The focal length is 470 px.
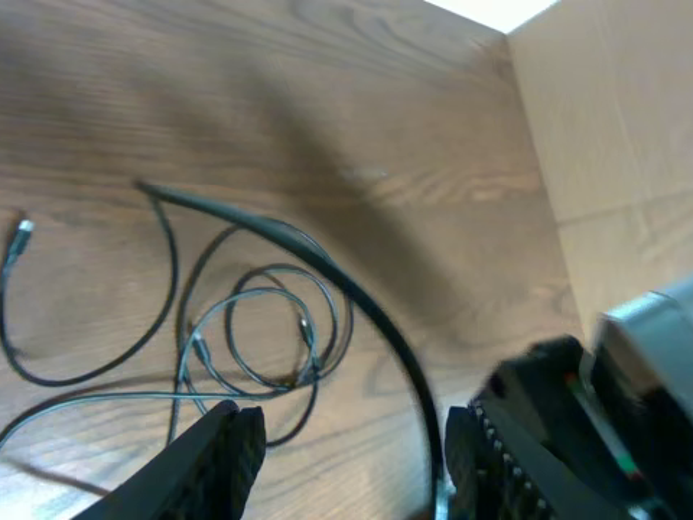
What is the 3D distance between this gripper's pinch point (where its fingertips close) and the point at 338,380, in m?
0.425

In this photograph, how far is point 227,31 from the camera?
0.509 metres

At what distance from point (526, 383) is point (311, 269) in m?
0.396

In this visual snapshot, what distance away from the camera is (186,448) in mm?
70

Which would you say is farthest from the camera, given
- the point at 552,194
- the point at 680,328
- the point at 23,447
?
the point at 552,194

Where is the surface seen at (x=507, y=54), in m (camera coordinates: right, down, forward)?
(0.327, -0.418, 0.942)

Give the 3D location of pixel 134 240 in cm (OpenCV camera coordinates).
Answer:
(-18.0, -1.7, 40.2)

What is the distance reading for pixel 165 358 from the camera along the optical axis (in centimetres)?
39.9

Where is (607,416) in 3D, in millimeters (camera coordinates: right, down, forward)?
(69, 41, 121)

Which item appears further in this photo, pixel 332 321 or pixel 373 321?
pixel 373 321

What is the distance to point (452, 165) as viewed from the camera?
2.405ft

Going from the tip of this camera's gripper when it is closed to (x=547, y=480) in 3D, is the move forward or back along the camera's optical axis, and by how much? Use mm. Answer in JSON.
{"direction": "back", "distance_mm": 33}

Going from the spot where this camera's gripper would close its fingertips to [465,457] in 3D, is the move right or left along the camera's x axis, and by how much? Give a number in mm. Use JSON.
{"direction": "right", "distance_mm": 18}

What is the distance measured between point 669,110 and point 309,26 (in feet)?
1.966

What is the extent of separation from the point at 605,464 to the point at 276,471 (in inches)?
14.98

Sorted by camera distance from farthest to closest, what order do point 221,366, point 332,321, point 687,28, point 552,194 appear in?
point 552,194 > point 687,28 > point 332,321 > point 221,366

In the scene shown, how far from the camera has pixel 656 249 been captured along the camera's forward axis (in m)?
0.792

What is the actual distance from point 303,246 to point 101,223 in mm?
200

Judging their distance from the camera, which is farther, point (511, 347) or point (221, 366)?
point (511, 347)

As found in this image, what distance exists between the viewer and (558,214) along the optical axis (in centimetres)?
91.4

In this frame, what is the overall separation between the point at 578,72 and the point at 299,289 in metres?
0.698

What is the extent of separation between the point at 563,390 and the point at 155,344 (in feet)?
1.142

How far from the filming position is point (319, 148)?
1.835ft

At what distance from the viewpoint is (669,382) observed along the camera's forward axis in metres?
0.072

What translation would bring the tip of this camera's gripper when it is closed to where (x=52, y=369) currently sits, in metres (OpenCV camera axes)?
(-0.217, 0.046, 0.251)

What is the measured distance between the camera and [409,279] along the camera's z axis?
0.615 metres

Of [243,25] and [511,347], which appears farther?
[511,347]
